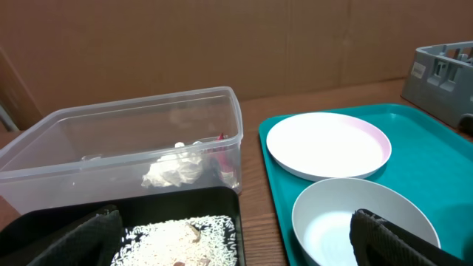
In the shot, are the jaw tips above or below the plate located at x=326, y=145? In the shot, the jaw tips are below the plate located at x=326, y=145.
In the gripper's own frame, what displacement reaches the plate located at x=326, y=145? In the end effector's own frame, reaching the plate located at x=326, y=145 takes a move of 14.8 cm to the right, 12.0 cm down and 27.8 cm forward.
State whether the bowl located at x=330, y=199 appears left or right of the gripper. For the bowl located at x=330, y=199, it's right.
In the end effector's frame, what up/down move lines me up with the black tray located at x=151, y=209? For the arm to point straight at the black tray located at x=151, y=209, its up/down shift in the gripper's frame is 13.6 cm down.
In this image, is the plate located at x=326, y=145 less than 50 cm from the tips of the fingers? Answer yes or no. Yes.
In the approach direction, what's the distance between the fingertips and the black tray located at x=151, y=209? 14.7 cm forward.
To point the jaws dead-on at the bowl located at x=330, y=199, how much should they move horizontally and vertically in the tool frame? To line the gripper up with the bowl located at x=330, y=199 in its own frame, it should move 10.6 cm to the right and 11.4 cm down.
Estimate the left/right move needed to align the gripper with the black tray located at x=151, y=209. For the black tray located at x=151, y=209: 10.2 cm to the left.
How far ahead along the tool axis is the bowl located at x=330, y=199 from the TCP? Roughly 14.0 cm ahead of the tips.
